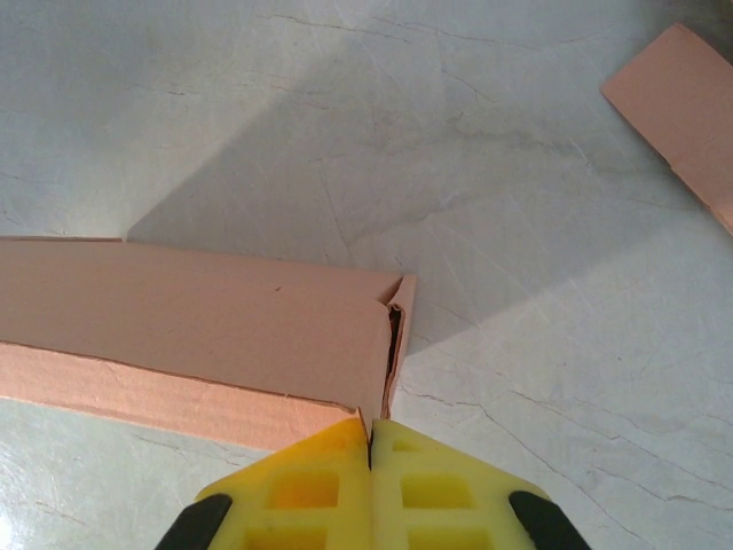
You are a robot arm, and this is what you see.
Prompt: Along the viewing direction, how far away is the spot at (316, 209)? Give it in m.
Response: The depth is 0.21m.

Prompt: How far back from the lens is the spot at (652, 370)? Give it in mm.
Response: Depth: 194mm.

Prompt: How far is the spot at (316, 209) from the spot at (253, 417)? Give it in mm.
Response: Approximately 130mm.

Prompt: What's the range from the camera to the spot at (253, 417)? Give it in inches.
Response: Looks like 4in.

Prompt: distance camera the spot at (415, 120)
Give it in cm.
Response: About 20cm from the camera.

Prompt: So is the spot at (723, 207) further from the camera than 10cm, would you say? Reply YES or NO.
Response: YES

